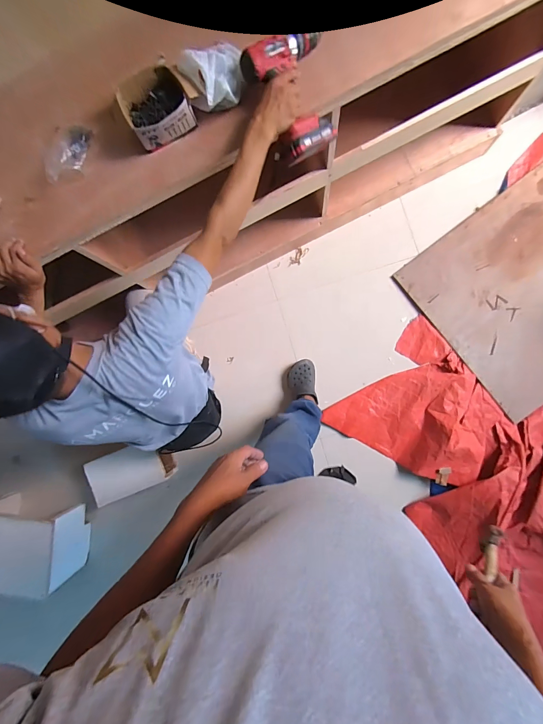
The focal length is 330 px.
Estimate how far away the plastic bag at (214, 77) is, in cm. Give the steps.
Edge pixels: (175, 65), (240, 65)
Physical span: about 13.4 cm
Apparent span = 240 - 175 = 65 px
Depth = focal length * physical span / apparent span = 330 * 13.4 / 65 = 68.0 cm
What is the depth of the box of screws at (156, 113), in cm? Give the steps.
Edge pixels: (138, 73), (174, 141)
Physical span: about 16.8 cm
Apparent span = sqrt((174 - 138)^2 + (141 - 73)^2) = 77 px
Depth = focal length * physical span / apparent span = 330 * 16.8 / 77 = 72.0 cm
